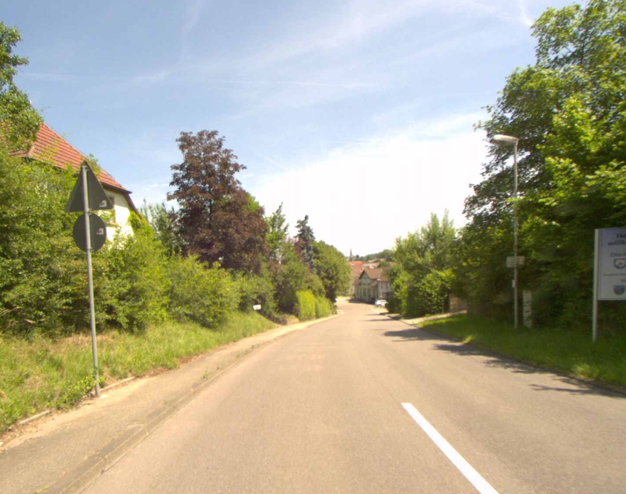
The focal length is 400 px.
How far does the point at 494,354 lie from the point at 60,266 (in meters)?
11.0

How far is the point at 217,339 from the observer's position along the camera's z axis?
13232mm

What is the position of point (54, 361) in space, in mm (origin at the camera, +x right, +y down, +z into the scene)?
(-4718, 2029, 6414)

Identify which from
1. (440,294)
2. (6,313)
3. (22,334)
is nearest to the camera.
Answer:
(6,313)

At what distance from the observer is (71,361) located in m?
6.56

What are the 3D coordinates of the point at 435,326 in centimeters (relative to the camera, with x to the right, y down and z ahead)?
(567, 391, 1984)

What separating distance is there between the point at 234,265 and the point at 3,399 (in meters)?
21.0

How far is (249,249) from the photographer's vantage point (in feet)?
77.2

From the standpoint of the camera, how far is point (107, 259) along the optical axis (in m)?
8.81

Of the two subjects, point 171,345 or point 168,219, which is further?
point 168,219

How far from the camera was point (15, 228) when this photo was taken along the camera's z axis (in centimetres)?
658

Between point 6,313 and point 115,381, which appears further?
point 115,381

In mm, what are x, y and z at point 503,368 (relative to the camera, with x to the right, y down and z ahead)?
(4245, 2820, 9489)

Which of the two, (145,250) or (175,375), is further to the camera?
(145,250)

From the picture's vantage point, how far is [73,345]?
24.7 feet

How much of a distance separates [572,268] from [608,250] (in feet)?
5.09

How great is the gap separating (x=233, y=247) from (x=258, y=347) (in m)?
12.9

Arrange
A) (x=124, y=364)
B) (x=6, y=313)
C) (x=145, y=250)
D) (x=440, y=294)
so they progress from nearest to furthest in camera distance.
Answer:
(x=6, y=313), (x=124, y=364), (x=145, y=250), (x=440, y=294)

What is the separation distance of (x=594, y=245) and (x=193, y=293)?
11236mm

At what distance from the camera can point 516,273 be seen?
14173 mm

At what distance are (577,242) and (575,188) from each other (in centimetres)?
166

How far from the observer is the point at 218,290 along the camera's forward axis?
14.9m

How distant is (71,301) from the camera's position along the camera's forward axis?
303 inches
